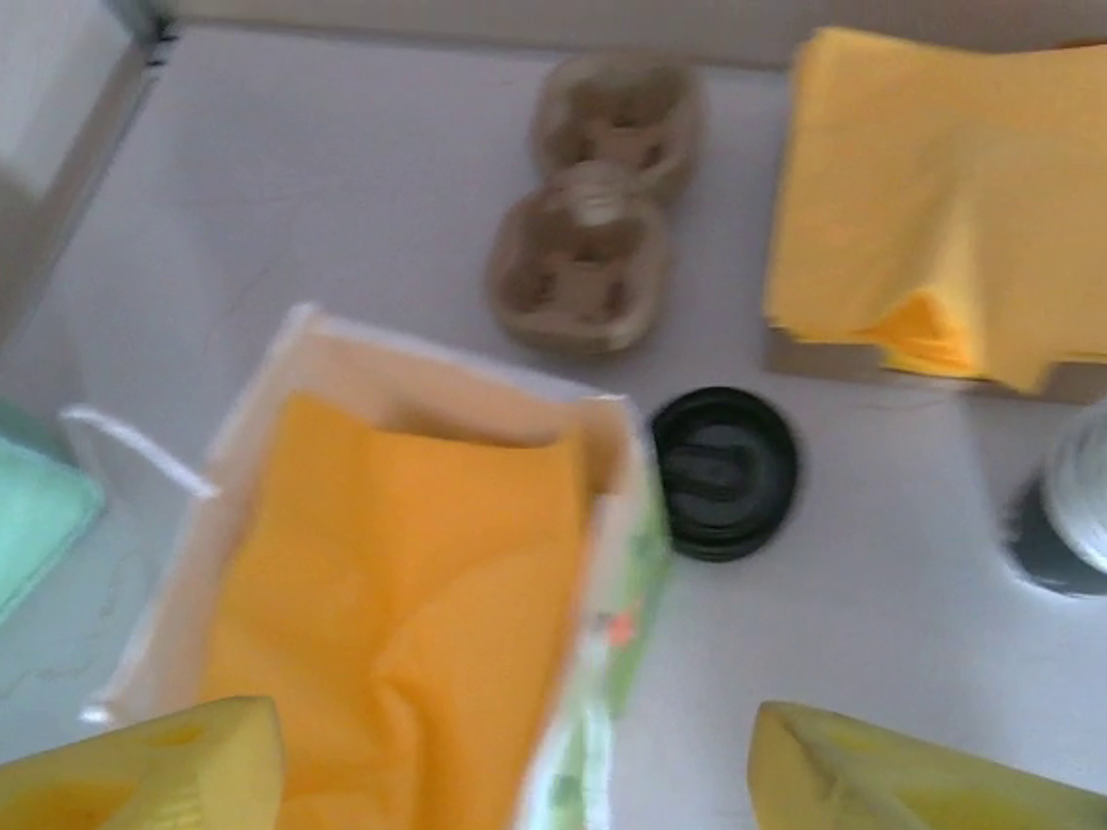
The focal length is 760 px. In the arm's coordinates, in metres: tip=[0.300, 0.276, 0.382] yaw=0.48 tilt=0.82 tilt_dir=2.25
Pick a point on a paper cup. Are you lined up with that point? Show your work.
Paper cup: at (1078, 505)
Where the gripper would land, going straight down: (646, 727)
Offset right in the image ~ 0.188 m
Offset up in the image ~ 0.089 m
Image right, in the arm's axes = (cos(yaw), sin(yaw)) = (cos(0.48), sin(0.48)) = (0.887, 0.462)
Image up, in the arm's axes = (-sin(yaw), cos(yaw)) = (-0.462, 0.887)
Move = offset right * image right + offset up * image up = 0.188 * (0.887, 0.462) + 0.089 * (-0.462, 0.887) = (0.126, 0.166) m
Target = tip + move = (0.300, 0.276) + (0.126, 0.166) = (0.426, 0.442) m
Length of the move = sqrt(0.126**2 + 0.166**2) = 0.208 m
Lined up (within 0.02 m)? 0.208 >= 0.02, so no
